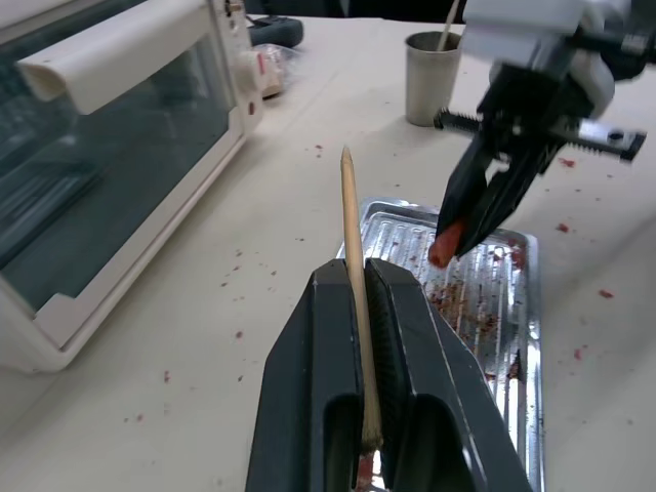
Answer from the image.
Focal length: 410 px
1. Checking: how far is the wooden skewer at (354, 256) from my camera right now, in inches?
Depth: 4.0 inches.
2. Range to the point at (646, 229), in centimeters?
29.3 centimeters or so.
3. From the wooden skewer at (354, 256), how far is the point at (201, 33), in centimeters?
25.9 centimeters
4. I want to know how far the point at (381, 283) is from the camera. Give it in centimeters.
I'd estimate 8.2 centimeters.
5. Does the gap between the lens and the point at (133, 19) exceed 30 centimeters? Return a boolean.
false
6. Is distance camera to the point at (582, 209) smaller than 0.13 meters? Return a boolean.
false
